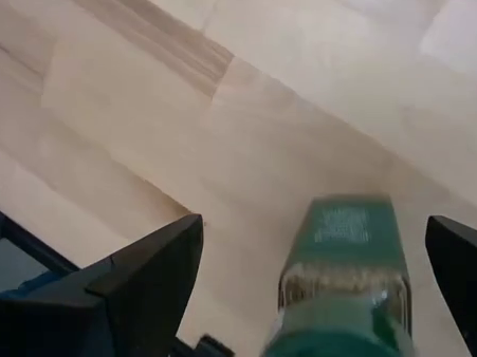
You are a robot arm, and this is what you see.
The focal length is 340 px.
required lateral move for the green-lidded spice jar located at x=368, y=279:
right
